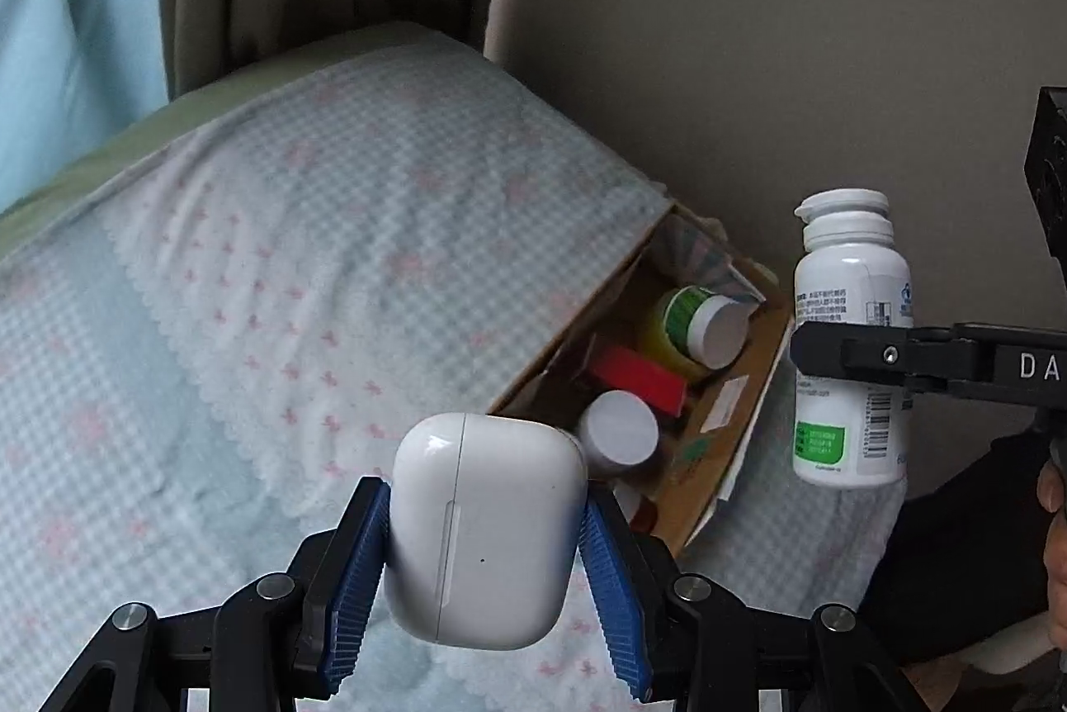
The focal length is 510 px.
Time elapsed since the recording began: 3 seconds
How wide must the gripper open to fit around the white earbud case near column 486, row 536?
4.0 cm
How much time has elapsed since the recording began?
3 seconds
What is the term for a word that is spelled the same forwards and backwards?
Such a word is called a palindrome.
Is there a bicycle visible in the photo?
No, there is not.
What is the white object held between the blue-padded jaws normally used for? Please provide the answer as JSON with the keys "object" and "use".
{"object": "earbud case", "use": "storing and charging wireless earbuds"}
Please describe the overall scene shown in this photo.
A gripper with blue pads holds a rounded white case above a surface covered with pale checked fabric bearing pink patterns. Behind it, an open cardboard box contains several containers, including one with a green and yellow body. On the right, another black gripper holds a white bottle with printed labels.
